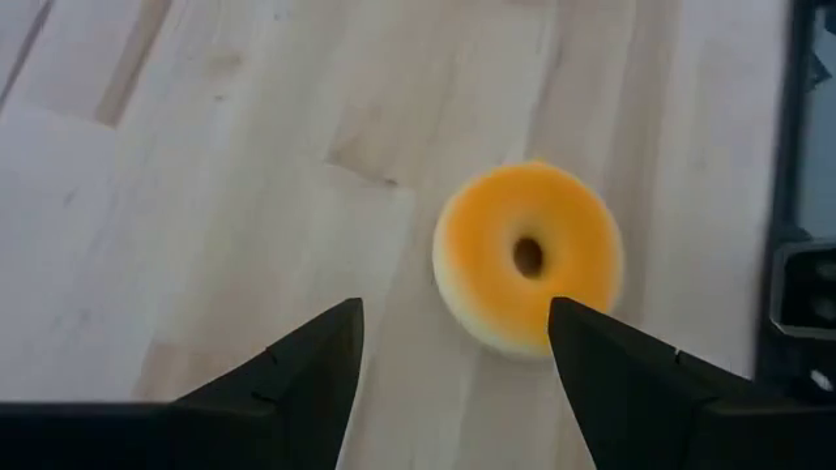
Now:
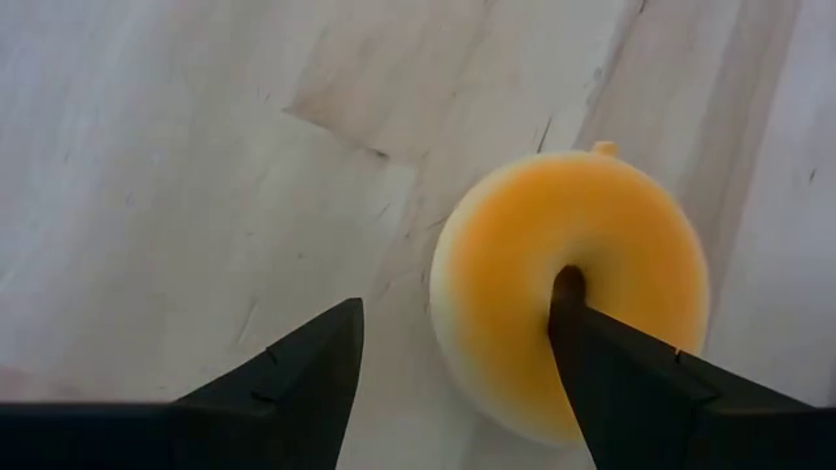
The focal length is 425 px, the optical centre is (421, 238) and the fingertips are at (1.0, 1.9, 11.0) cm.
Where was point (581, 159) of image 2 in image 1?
[521, 164]
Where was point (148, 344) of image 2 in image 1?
[250, 323]
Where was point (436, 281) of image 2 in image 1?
[437, 264]
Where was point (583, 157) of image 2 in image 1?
[522, 162]
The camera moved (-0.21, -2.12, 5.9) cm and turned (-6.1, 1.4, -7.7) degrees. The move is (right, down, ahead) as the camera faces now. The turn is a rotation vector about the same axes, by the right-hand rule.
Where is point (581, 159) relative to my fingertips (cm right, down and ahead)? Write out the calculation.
Same point in image 1: (521, 164)
Lens distortion: small
Without the rotation = (521, 164) rotated by (6.1, -1.4, 7.7) degrees = (524, 131)
Disparity in x = 524 - 581 = -57 px
Pixels from centre = 524 - 421 = 103 px
Depth = (focal length * move right - pixels from centre * move ahead) / disparity = (425 * (-0.21) - 103 * 5.9) / (-57) = (-89.25 - 607.7) / (-57) = -696.95 / (-57) = 12.2 cm
Right of the camera = (x - centre x) * depth / focal length = (581 - 421) * 12.2 / 425 = 4.6 cm
Down from the camera = (y - centre y) * depth / focal length = (159 - 238) * 12.2 / 425 = -2.3 cm
Offset = (right, down, depth) - fingertips = (4.6, -2.3, 12.2) - (1.0, 1.9, 11.0) = (3.6, -4.2, 1.2) cm
Is that point where the fingertips would close? no
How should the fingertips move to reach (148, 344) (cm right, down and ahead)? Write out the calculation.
Same point in image 1: (250, 323)
Lens distortion: small
Without the rotation = (250, 323) rotated by (6.1, -1.4, 7.7) degrees = (233, 253)
Disparity in y = 253 - 344 = -91 px
Pixels from centre = 253 - 238 = 15 px
Depth = (focal length * move down - pixels from centre * move ahead) / disparity = (425 * (-2.12) - 15 * 5.9) / (-91) = (-901 - 88.5) / (-91) = -989.5 / (-91) = 10.9 cm
Right of the camera = (x - centre x) * depth / focal length = (148 - 421) * 10.9 / 425 = -7.0 cm
Down from the camera = (y - centre y) * depth / focal length = (344 - 238) * 10.9 / 425 = 2.7 cm
Offset = (right, down, depth) - fingertips = (-7.0, 2.7, 10.9) - (1.0, 1.9, 11.0) = (-8.0, 0.8, -0.1) cm
Is that point where the fingertips would close? no
